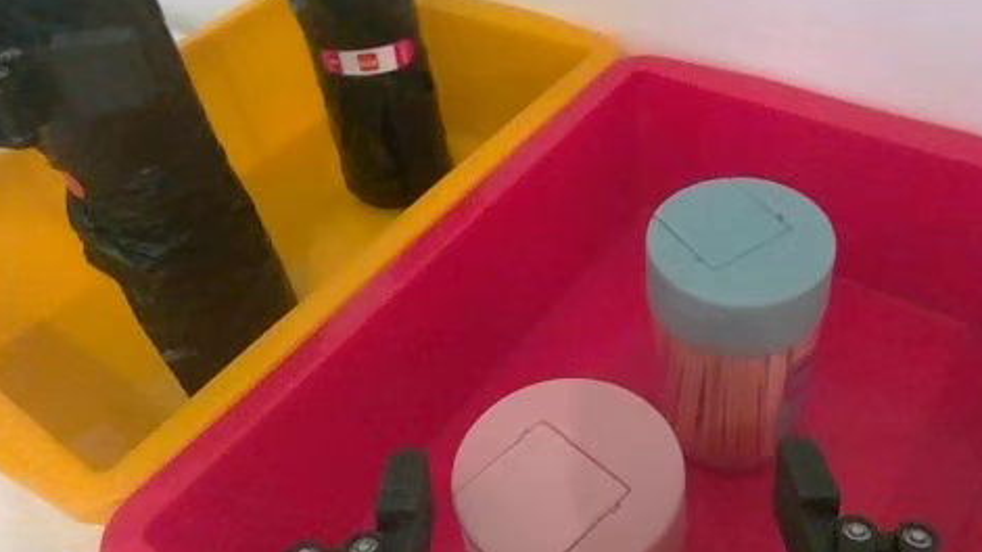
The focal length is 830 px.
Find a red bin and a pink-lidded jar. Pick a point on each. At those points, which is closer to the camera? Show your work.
Red bin: at (922, 174), depth ≈ 26.0 cm
Pink-lidded jar: at (552, 530), depth ≈ 16.1 cm
Comparison: 16.1 < 26.0
Answer: pink-lidded jar
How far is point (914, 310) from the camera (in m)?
0.290
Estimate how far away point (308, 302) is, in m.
0.228
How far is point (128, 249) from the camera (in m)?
0.247
